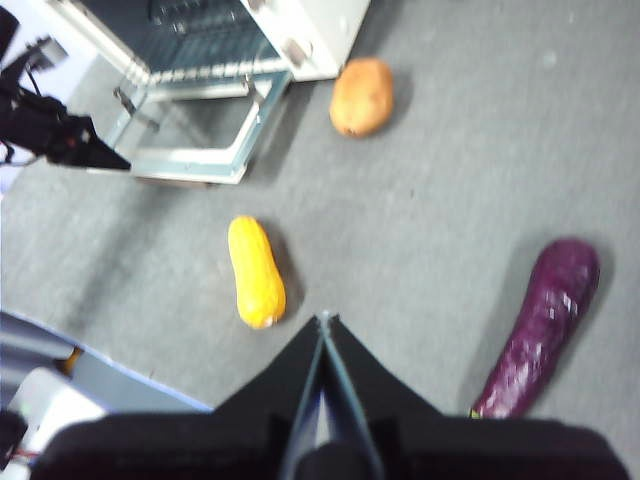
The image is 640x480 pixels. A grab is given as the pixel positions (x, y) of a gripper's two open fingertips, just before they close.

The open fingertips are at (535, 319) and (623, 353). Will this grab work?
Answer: No

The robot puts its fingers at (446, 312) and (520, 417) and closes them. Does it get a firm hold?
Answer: No

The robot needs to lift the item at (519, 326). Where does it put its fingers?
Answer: [[504, 319], [587, 354]]

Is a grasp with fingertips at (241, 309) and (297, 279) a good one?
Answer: Yes

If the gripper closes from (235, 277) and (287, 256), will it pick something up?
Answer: Yes

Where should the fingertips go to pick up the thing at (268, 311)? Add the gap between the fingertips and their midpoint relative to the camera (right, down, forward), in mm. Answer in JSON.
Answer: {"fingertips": [[231, 271], [290, 255]], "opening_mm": 72, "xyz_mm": [-71, 26, 469]}

